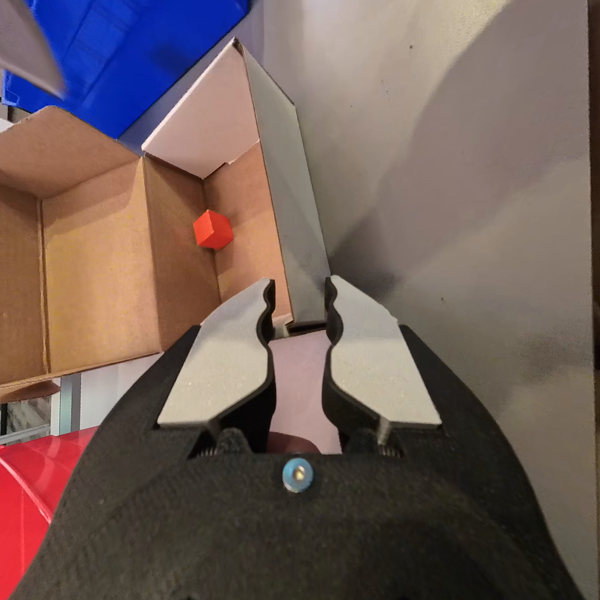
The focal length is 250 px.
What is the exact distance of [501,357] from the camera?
10.8 centimetres

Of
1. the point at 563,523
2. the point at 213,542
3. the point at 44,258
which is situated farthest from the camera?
the point at 44,258

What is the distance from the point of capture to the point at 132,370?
30.9cm

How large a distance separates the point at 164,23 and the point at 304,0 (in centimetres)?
12.1

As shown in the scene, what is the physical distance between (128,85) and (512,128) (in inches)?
13.57

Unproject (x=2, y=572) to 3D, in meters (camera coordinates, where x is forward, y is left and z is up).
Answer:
(0.269, 0.319, -0.292)

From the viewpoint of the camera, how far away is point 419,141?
129 mm

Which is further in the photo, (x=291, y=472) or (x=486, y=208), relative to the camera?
(x=486, y=208)

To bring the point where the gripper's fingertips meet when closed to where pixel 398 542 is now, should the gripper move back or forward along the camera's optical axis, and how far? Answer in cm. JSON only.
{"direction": "back", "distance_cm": 10.2}

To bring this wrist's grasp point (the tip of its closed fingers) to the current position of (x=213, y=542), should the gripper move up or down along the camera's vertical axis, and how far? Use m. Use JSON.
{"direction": "down", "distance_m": 0.050}

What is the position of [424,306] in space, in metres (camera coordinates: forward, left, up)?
(0.126, -0.063, -0.003)

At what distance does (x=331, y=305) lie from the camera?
0.336ft

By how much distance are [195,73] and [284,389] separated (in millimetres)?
304

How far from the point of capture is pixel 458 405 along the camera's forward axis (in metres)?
0.065

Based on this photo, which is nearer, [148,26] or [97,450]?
[97,450]

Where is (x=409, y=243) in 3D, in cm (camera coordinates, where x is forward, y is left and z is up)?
(13.1, -5.7, 2.9)

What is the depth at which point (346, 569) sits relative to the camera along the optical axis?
0.126 ft

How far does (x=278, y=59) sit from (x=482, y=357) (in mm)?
235

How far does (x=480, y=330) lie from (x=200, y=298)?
0.592 feet

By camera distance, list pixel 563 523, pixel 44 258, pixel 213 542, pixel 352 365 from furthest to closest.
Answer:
pixel 44 258 → pixel 563 523 → pixel 352 365 → pixel 213 542

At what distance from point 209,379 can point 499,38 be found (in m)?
0.183

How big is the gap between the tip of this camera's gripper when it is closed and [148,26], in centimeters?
25.6

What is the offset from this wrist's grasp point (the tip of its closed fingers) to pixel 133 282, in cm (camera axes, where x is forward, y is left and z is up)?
(3.4, 11.7, 0.2)

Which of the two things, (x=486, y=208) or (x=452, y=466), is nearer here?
(x=452, y=466)

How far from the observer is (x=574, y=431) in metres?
0.095

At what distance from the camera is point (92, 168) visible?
7.46 inches

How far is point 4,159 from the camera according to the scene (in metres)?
0.172
